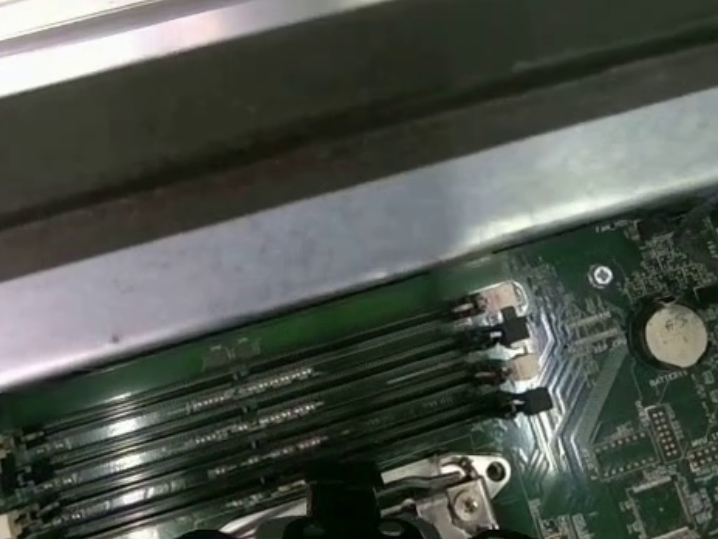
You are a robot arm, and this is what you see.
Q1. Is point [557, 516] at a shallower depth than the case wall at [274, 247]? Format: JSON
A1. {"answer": false}

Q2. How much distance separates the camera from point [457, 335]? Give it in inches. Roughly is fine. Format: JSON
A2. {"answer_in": 8}

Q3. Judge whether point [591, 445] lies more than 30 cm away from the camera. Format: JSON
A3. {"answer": false}

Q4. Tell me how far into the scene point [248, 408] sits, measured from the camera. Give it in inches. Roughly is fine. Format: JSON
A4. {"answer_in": 7}

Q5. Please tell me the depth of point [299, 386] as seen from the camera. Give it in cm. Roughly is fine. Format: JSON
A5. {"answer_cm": 19}

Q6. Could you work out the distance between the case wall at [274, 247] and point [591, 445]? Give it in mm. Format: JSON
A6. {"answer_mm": 184}

